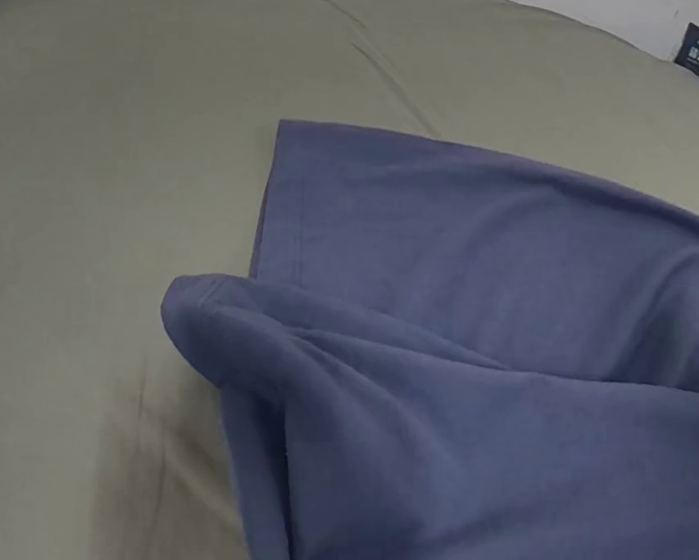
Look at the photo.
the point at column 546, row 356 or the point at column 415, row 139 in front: point at column 546, row 356
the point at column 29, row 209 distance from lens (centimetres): 24.5
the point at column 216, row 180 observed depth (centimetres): 27.2
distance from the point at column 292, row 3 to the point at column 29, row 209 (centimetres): 46.5
